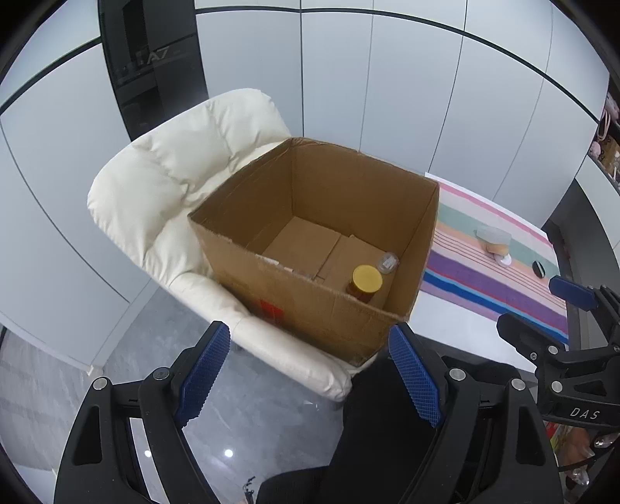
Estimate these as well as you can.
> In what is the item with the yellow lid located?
It is inside the open cardboard box.
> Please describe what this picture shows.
An open cardboard box rests on a cream padded chair beside a table with a striped cloth, with black gripper jaws with blue pads in the foreground.
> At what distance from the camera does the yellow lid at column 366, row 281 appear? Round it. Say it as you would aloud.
Forty-one centimetres
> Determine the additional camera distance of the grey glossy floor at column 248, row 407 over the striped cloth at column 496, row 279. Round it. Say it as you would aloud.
Twenty-four centimetres
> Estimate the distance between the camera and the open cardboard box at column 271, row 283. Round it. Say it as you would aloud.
Twenty-eight centimetres
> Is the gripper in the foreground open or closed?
It is open.
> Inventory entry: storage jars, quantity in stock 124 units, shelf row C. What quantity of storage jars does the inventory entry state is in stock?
124 units
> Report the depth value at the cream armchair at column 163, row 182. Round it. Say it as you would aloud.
Thirty-seven centimetres
